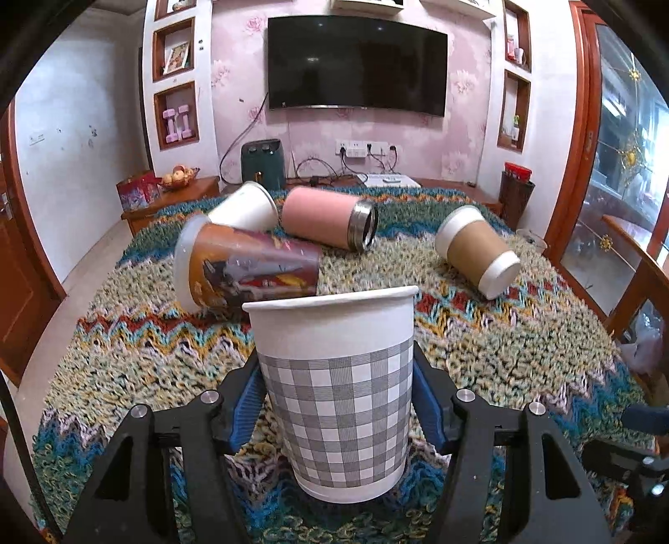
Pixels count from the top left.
Q1. How much distance lies between point (515,383) and point (409,112), point to point? Answer in millimetres. Tell me briefly.
A1. Around 1638mm.

Q2. How much distance lies between point (353,393) and point (476,169), point to point? Answer in millimetres. Tell me briefly.
A2. Around 2002mm.

Q3. How much distance lies between point (439,381) and point (202,351), point to point? Answer in millimetres. Tell me briefly.
A3. Around 182mm.

